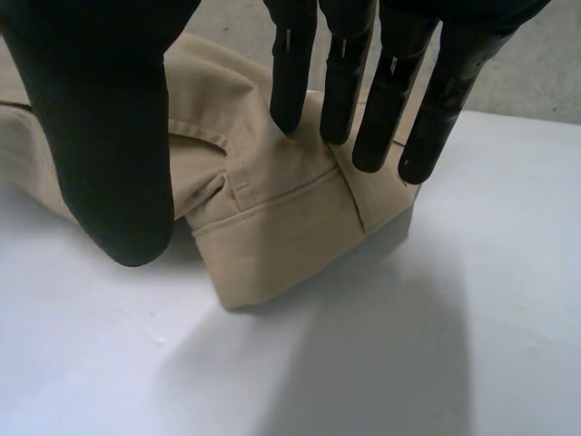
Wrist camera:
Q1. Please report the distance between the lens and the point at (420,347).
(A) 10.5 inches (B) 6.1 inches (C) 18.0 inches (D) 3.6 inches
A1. A

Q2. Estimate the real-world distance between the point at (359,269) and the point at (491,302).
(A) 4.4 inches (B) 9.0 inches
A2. A

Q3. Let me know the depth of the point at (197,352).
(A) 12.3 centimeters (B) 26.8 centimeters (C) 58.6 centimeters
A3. B

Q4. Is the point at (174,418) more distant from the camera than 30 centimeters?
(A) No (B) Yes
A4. A

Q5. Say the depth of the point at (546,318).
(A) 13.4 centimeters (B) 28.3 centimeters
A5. B

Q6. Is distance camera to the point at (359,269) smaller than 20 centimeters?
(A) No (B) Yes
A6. A

